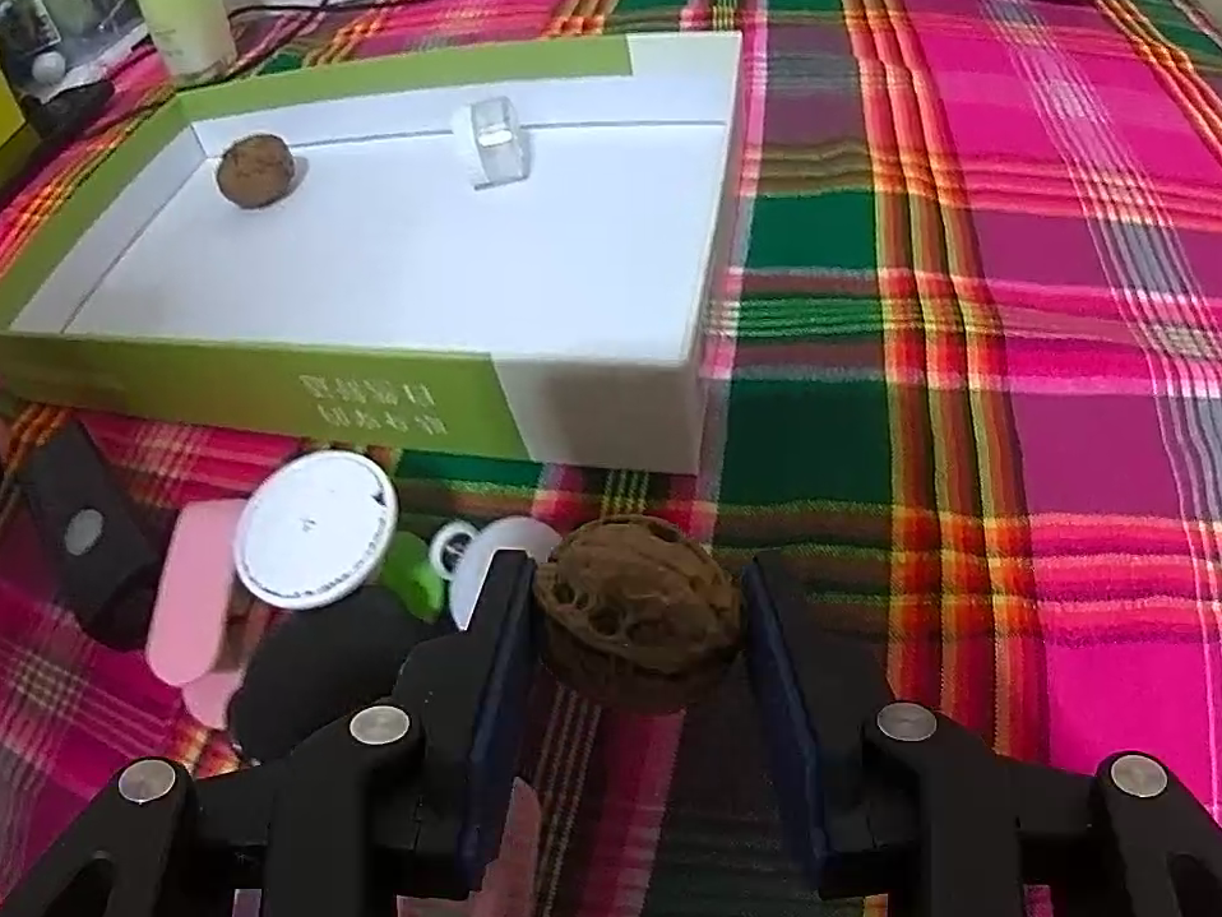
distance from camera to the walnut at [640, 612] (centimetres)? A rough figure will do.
approximately 10 centimetres

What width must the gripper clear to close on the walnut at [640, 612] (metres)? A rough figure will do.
approximately 0.03 metres

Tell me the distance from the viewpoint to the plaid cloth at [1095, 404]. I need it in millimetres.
approximately 163 millimetres

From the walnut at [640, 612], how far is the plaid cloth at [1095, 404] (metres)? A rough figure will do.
approximately 0.13 metres

